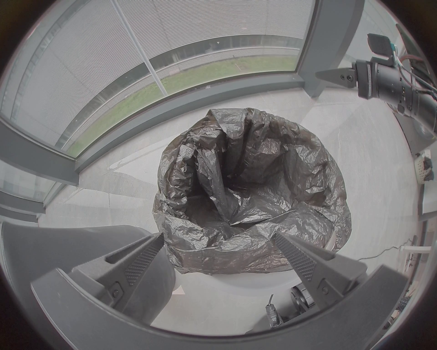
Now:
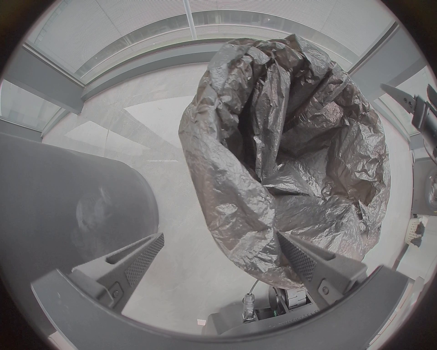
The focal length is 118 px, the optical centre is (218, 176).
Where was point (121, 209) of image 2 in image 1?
hidden
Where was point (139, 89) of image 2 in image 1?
[127, 151]
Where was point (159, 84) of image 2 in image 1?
[142, 144]
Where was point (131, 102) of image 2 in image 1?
[123, 165]
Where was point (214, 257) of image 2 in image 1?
[230, 281]
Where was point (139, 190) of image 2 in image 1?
hidden
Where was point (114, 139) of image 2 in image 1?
[117, 200]
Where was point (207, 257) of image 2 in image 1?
[224, 282]
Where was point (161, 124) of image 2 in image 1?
[154, 180]
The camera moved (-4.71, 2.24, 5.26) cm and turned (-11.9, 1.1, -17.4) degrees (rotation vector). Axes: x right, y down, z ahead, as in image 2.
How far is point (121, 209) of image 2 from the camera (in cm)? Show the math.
Same point in image 1: hidden, so can't triangulate
Estimated depth ≈ 17.3 cm
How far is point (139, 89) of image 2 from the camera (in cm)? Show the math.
Same point in image 1: (127, 151)
Lens distortion: too large to triangulate
Estimated depth ≈ 34.1 cm
